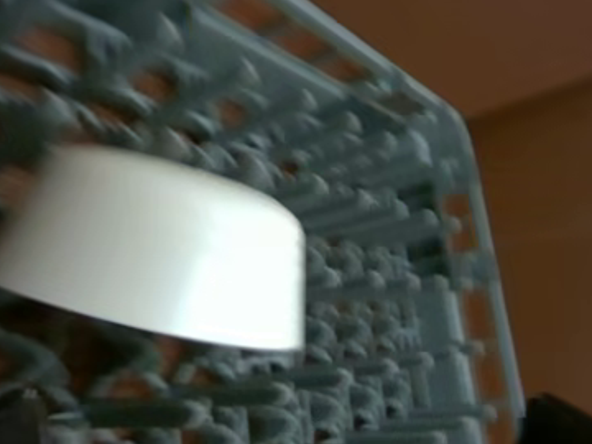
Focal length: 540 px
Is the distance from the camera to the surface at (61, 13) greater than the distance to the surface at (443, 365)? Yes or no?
No
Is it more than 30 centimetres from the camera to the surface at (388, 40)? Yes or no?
Yes
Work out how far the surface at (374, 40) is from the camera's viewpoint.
Roughly 55.8 centimetres
